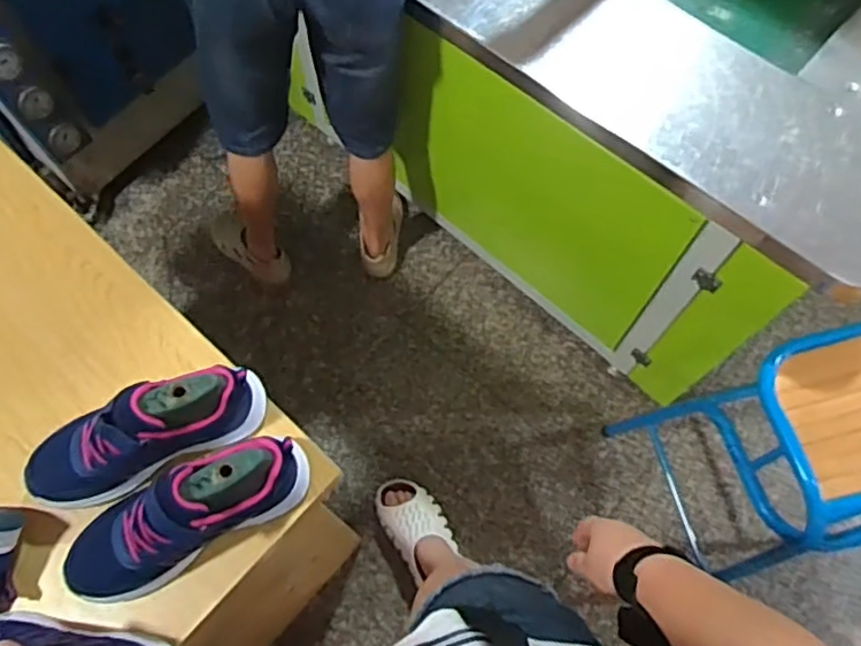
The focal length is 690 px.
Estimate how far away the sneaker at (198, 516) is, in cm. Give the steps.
Edges: (66, 586), (301, 447)
Physical span across the line of sight ≈ 25.9 cm
Apparent span = √((301 − 66)² + (586 − 447)²) = 273 px
Depth = focal length × physical span ÷ apparent span = 690 × 25.9 ÷ 273 = 65.5 cm
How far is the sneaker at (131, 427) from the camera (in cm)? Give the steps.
Edges: (25, 489), (258, 378)
Physical span across the line of sight ≈ 25.5 cm
Apparent span = √((258 − 25)² + (489 − 378)²) = 258 px
Depth = focal length × physical span ÷ apparent span = 690 × 25.5 ÷ 258 = 68.2 cm
